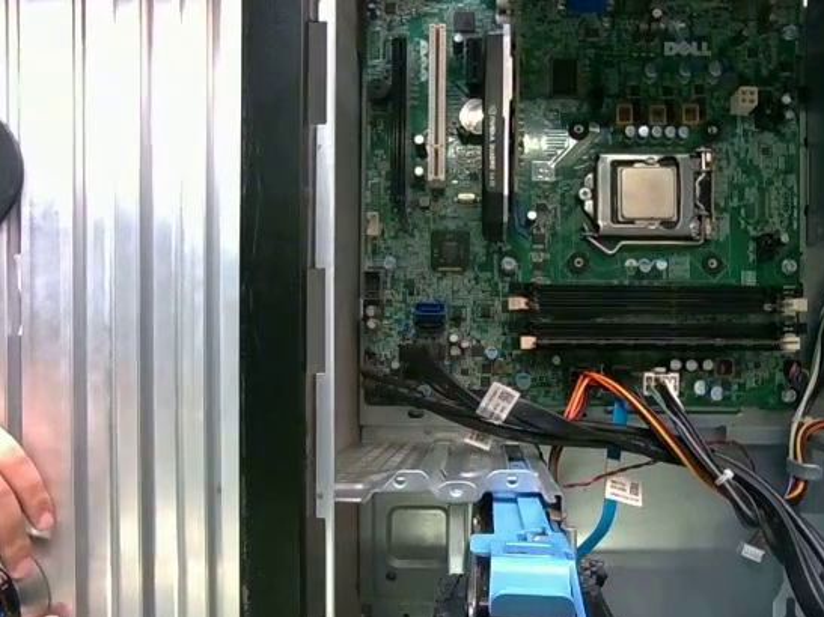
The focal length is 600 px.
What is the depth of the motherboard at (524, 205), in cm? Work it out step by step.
Physical size: about 24.4 cm
Endpoints: (365, 205), (802, 205)
Size in the image = 802 - 365 = 437 px
Distance = focal length * physical size / size in the image = 600 * 24.4 / 437 = 33.5 cm
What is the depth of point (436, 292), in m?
0.331
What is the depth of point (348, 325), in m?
0.306
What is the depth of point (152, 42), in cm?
34.9
